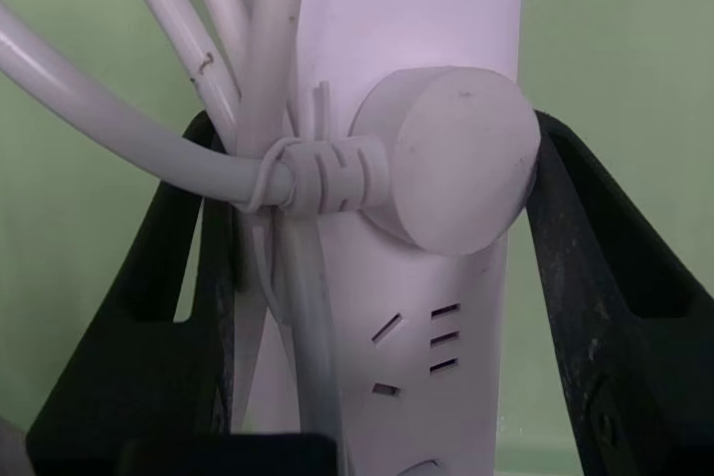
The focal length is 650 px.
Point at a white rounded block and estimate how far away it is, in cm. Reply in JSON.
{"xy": [450, 118], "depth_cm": 11.0}
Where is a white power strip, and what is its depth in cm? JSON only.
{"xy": [410, 3], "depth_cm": 11.7}
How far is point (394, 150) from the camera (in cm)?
10.7
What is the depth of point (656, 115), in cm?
19.7
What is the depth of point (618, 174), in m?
0.202
